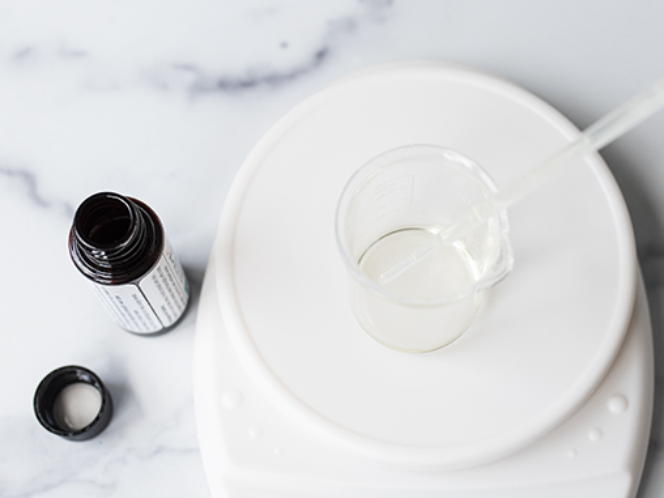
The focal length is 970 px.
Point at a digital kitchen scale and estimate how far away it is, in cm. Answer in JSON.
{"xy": [435, 434], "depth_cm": 30.0}
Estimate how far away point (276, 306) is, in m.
0.312
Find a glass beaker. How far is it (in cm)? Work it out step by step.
Pixel: (408, 226)
Opposite edges: (418, 352), (421, 145)
Size in the image = √((421 − 418)² + (352 − 145)²) = 207 px
Actual size ≈ 6.8 cm
Distance = focal length × actual size / size in the image = 970 × 6.8 / 207 = 31.9 cm
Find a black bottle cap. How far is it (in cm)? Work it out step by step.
Pixel: (56, 412)
Opposite edges: (38, 386), (106, 425)
Size in the image = √((106 − 38)² + (425 − 386)²) = 78 px
Actual size ≈ 2.7 cm
Distance = focal length × actual size / size in the image = 970 × 2.7 / 78 = 33.6 cm
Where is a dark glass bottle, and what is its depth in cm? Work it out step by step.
Pixel: (128, 262)
Opposite edges: (89, 196), (169, 327)
Size in the image = √((169 − 89)² + (327 − 196)²) = 153 px
Actual size ≈ 4.9 cm
Distance = focal length × actual size / size in the image = 970 × 4.9 / 153 = 31.1 cm
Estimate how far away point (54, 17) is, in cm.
37.4
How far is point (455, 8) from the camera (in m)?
0.382
